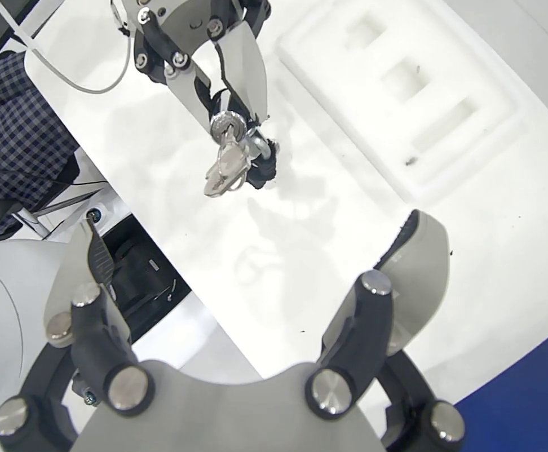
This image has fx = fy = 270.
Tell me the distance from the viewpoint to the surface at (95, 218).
707 mm
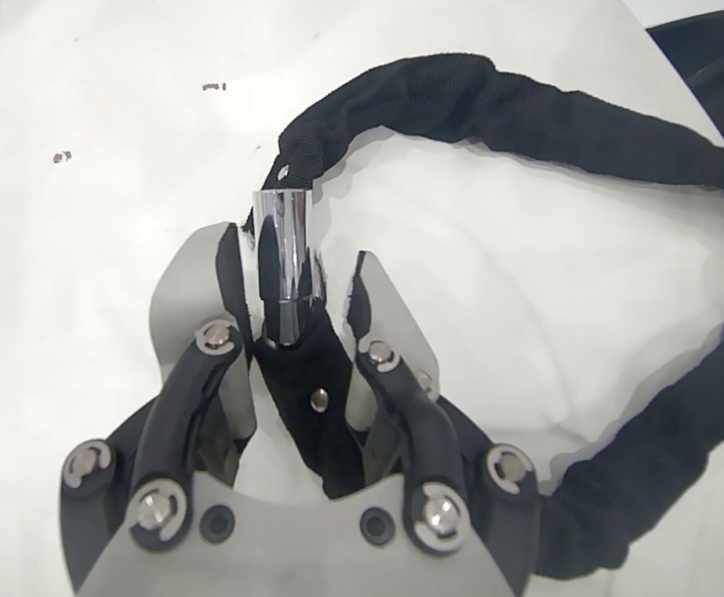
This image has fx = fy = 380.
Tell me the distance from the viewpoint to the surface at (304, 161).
133 mm
